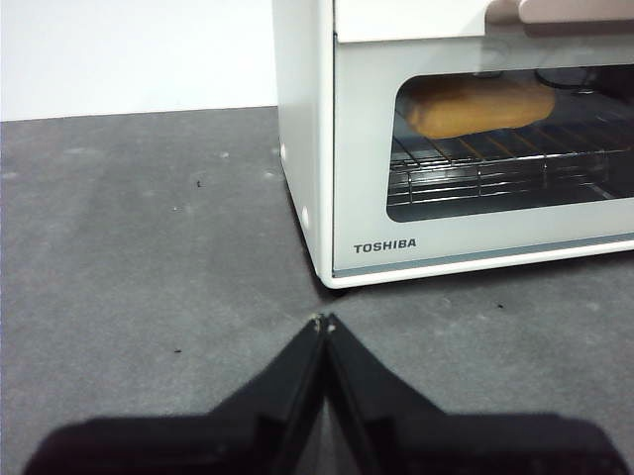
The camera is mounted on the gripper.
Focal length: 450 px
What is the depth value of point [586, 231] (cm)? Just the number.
30.4

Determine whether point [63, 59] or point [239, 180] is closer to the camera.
point [239, 180]

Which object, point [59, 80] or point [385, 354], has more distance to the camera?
point [59, 80]

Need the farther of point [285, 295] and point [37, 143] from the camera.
point [37, 143]

